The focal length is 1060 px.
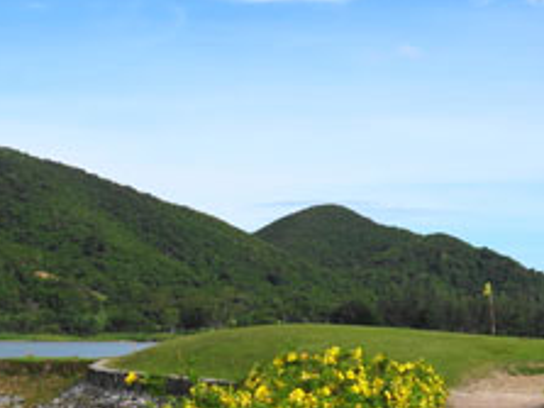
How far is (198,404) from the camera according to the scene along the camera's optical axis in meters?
10.6

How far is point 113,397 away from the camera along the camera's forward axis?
30.3 meters

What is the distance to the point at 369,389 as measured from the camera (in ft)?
41.2

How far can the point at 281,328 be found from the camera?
3362 cm

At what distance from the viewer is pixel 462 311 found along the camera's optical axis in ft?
230

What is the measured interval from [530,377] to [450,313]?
141 feet

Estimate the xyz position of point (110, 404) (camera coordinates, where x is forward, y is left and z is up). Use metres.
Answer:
(30.26, 4.59, -5.74)

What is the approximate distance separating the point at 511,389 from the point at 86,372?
589 inches

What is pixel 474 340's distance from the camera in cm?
3149

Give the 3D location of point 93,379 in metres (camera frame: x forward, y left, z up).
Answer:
(32.58, 5.45, -5.42)

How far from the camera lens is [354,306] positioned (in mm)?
76432

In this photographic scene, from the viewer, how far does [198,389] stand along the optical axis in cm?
1072

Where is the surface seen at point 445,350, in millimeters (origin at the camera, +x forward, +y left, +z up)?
(28832, -4774, -4040)

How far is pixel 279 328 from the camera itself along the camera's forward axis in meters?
33.6
